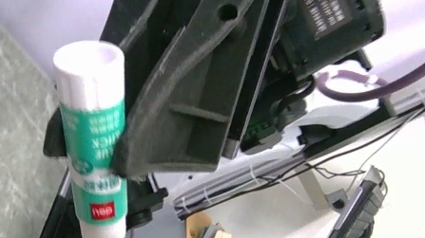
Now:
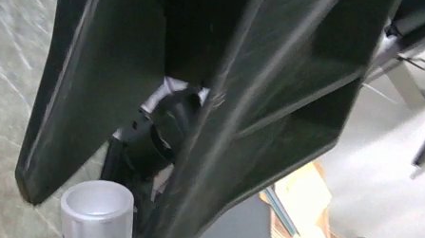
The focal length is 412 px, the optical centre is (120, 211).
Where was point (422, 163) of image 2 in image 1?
out of view
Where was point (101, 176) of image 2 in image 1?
[43, 232]
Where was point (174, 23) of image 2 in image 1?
moved
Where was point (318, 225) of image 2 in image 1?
out of view
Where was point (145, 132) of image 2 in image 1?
hidden
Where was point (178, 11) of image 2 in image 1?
moved
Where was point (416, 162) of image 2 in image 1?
out of view
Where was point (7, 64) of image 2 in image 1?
out of view
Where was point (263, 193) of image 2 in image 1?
out of view
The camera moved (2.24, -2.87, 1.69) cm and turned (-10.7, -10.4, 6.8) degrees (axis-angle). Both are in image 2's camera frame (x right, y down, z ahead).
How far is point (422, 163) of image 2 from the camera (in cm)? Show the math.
Same point in image 1: out of view, so can't triangulate
Estimated depth ≈ 61.2 cm
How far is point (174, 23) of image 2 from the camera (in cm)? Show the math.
Same point in image 1: it moved, so can't triangulate
Estimated depth ≈ 13.5 cm
